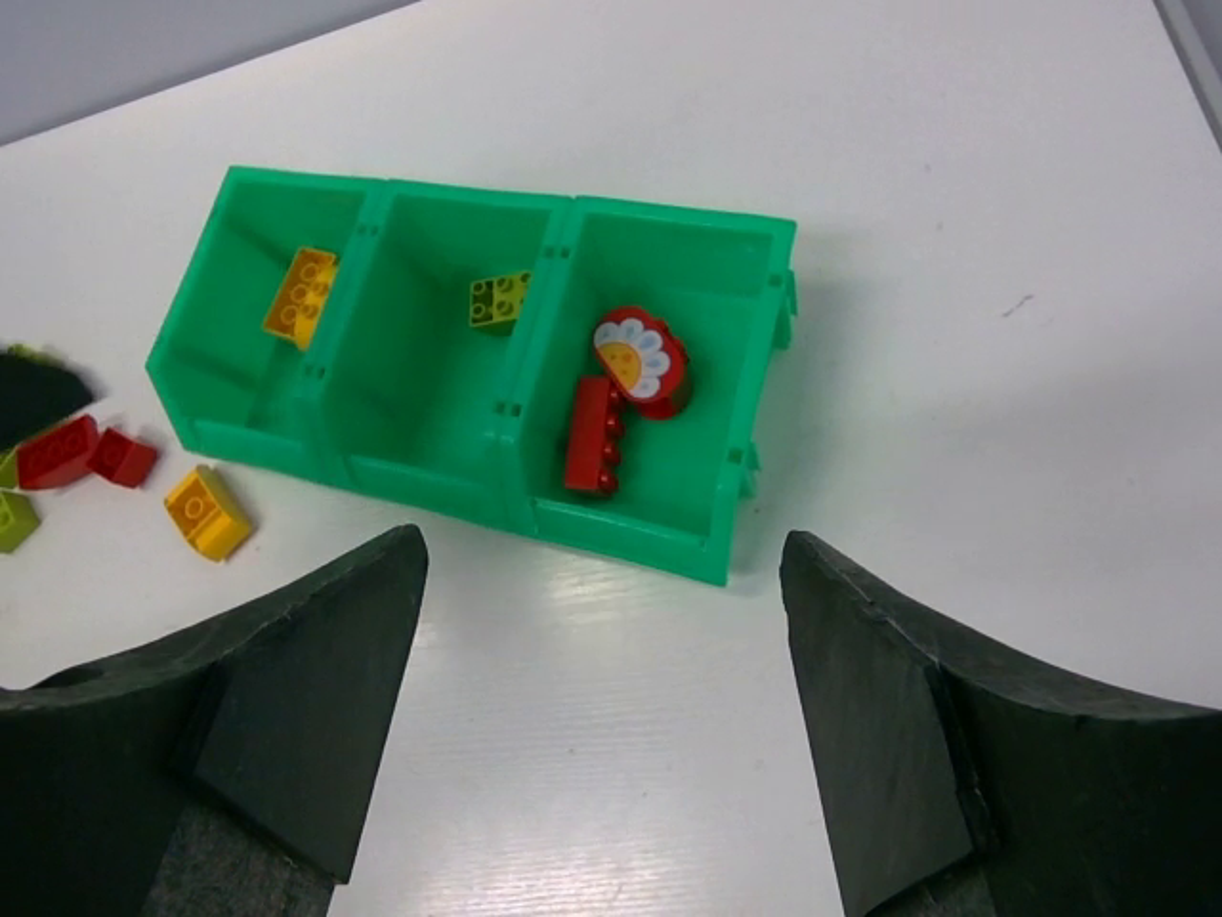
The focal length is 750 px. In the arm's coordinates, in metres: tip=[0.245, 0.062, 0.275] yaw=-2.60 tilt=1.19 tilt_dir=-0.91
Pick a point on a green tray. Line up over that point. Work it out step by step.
Green tray: pixel (417, 409)
Going straight down, the gripper lands at: (761, 633)
Gap right in the image ≈ -0.208 m
Gap up in the image ≈ 0.139 m
Image right, in the arm's axes = (cos(yaw), sin(yaw)) = (cos(-2.60), sin(-2.60)) = (-0.857, -0.516)
Image up, in the arm's axes = (-sin(yaw), cos(yaw)) = (0.516, -0.857)
Move = gap right × image right + gap up × image up = -0.208 × (-0.857, -0.516) + 0.139 × (0.516, -0.857) = (0.250, -0.012) m
New position = tip + move = (0.245, 0.062) + (0.250, -0.012) = (0.495, 0.050) m
Distance to move = √(0.250² + (-0.012)²) = 0.250 m
Already lined up (within 0.02 m)? 0.250 ≥ 0.02, so no
